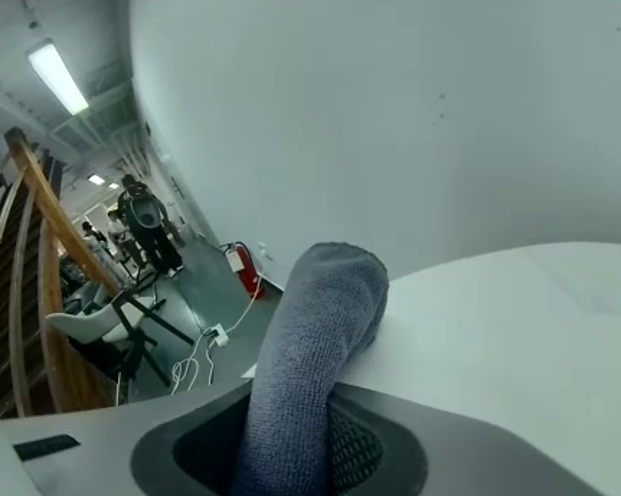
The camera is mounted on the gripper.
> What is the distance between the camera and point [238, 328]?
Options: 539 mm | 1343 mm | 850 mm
1343 mm
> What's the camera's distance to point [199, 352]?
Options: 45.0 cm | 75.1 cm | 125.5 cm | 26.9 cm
125.5 cm
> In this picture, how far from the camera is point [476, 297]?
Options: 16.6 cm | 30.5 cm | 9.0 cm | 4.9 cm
16.6 cm
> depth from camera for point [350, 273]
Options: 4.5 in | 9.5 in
4.5 in
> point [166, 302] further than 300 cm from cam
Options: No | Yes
No
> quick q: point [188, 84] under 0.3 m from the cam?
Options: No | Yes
No
